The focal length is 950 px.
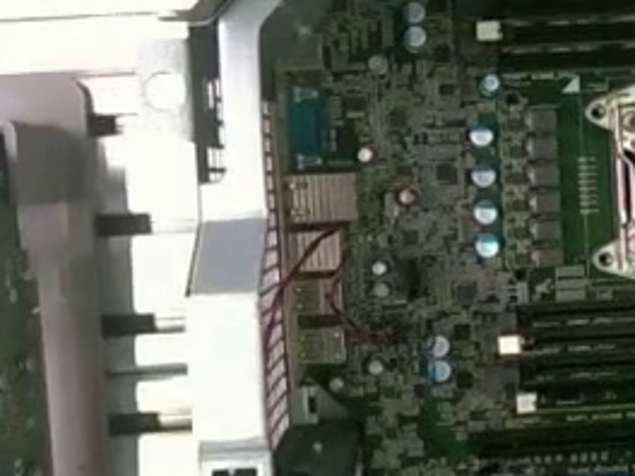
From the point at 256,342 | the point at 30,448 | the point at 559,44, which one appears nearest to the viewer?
the point at 256,342

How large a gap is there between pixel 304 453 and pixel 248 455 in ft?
0.371

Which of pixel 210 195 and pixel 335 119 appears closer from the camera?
pixel 210 195

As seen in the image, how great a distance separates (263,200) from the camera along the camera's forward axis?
0.228m

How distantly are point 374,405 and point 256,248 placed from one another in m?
0.158

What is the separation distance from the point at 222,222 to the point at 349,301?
0.446ft

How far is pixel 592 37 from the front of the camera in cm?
34.2

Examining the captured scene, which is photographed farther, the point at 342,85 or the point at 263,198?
the point at 342,85

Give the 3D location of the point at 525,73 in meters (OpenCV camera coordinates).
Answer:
(0.078, -0.062, 0.347)

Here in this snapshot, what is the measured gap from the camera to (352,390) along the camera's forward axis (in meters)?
0.363

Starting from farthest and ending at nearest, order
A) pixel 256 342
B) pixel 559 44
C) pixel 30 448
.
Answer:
pixel 30 448, pixel 559 44, pixel 256 342

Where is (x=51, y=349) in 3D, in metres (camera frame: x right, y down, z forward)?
(-0.102, 0.044, 0.394)

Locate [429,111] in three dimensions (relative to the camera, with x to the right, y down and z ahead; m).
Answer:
(0.042, -0.047, 0.354)

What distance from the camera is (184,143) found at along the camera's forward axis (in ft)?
0.756

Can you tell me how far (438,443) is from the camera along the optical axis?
0.361m

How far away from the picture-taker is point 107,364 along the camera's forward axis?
0.397 metres

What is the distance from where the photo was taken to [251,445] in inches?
8.53

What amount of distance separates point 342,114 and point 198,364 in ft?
0.537

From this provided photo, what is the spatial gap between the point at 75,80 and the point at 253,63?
18.3cm

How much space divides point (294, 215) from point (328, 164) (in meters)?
0.031

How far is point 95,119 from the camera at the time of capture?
1.288 ft

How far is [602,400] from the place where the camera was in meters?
0.344
